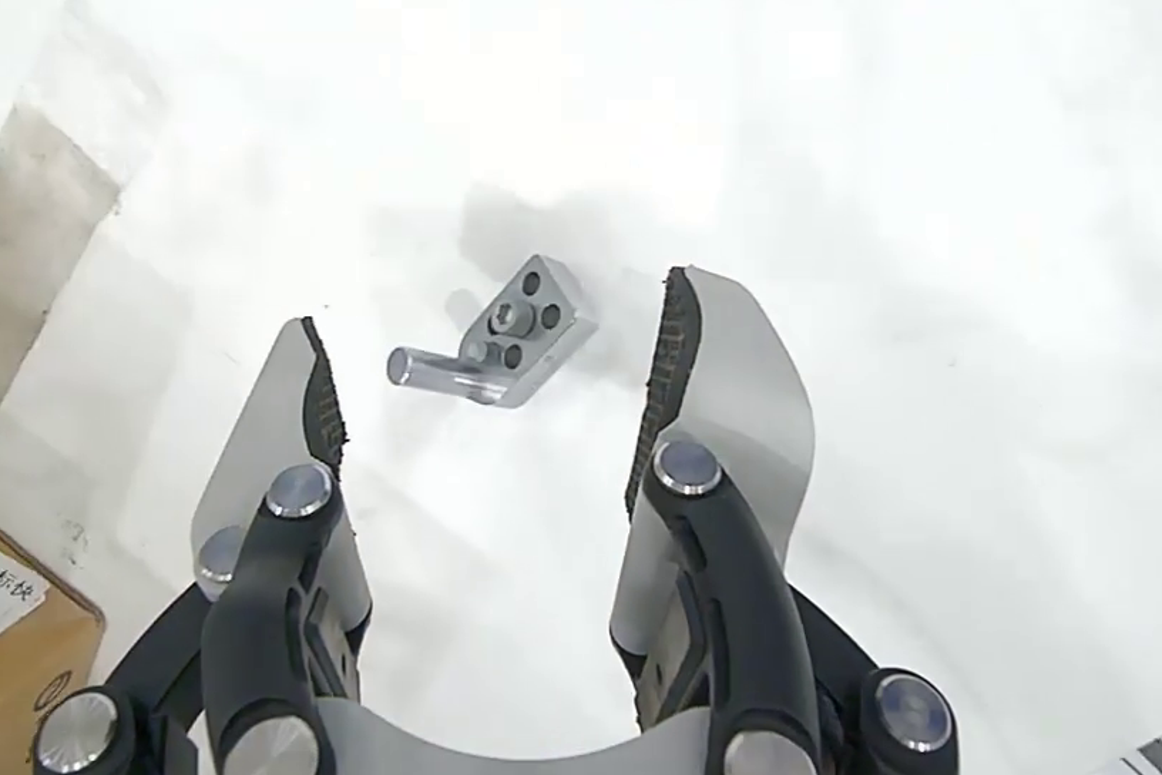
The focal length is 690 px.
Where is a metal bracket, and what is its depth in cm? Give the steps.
Pixel: (530, 329)
Opposite edges: (437, 391), (579, 294)
Span in pixels = sqrt((579 - 437)^2 + (391 - 294)^2) = 172 px
Real span: about 4.2 cm
Distance from the camera = focal length * real span / span in pixels = 690 * 4.2 / 172 = 16.8 cm
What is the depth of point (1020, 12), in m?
0.137
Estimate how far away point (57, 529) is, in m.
0.270
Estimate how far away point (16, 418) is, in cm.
26.0
